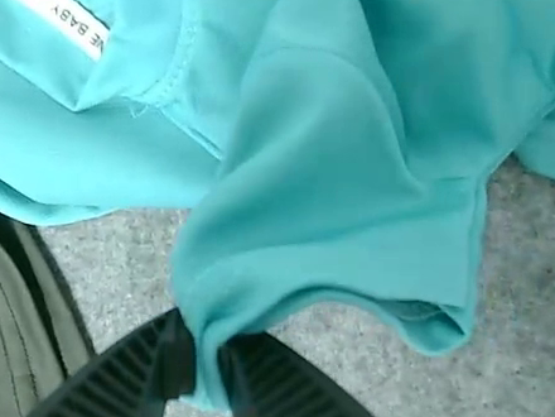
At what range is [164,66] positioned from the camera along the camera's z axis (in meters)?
0.168

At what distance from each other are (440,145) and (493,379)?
0.091 meters

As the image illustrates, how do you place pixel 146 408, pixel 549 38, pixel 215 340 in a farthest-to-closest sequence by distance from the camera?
pixel 549 38 > pixel 215 340 > pixel 146 408

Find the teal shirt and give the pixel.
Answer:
[363,86]

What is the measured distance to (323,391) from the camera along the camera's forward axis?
3.99 inches

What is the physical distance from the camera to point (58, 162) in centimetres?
16.4

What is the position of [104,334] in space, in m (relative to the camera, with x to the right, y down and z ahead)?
(-0.064, 0.046, 0.204)

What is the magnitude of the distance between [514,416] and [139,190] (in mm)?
153

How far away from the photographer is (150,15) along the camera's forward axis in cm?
16.5

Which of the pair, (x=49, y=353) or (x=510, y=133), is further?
(x=49, y=353)

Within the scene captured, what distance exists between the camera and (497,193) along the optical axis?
194 mm

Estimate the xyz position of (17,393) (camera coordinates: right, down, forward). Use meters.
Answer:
(-0.096, 0.068, 0.202)

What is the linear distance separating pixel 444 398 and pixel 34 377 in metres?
0.148

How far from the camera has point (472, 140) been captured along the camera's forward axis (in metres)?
0.166

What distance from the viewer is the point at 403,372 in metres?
0.205

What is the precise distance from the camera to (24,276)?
7.62 inches

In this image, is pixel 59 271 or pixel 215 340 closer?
pixel 215 340

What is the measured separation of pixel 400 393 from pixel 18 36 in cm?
17.3
